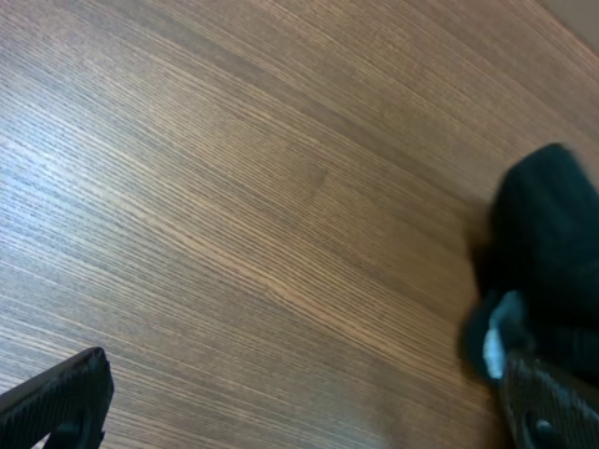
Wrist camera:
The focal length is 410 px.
Q1. Judge whether point x=448, y=101 lies more than 20 cm away from the camera. Return a boolean.
A1. True

Q2. Judge whether point x=286, y=349 lies more than 70 cm away from the camera. Return a boolean.
A2. False

Q3. Judge whether point x=464, y=20 lies more than 50 cm away from the camera. Return a boolean.
A3. False

